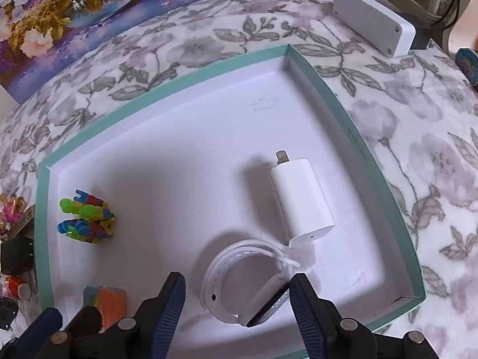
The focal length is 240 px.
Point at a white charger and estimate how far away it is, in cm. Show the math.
Pixel: (303, 207)
Edge pixels: (276, 202), (321, 189)
Size in the image = sqrt((321 - 276)^2 + (202 - 189)^2) = 47 px
Actual size ≈ 2.6 cm
Distance = focal length * actual size / size in the image = 240 * 2.6 / 47 = 13.3 cm
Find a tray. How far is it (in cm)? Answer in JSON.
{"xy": [181, 168], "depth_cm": 19.4}
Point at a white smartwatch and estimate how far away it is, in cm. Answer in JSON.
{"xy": [273, 294], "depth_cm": 12.0}
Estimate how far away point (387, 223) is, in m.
0.138
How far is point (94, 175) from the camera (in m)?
0.215
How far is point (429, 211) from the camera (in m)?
0.145
